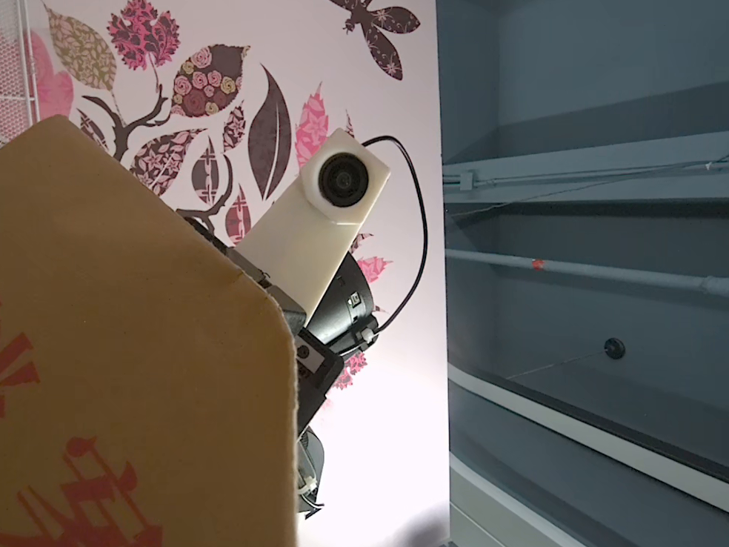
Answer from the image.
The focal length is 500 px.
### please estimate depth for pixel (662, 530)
242.8 centimetres

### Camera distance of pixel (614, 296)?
291.7 centimetres

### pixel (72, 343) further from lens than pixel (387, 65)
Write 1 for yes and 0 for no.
0

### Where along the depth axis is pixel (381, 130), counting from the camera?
79.4 centimetres

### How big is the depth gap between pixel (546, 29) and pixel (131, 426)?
300.8 centimetres

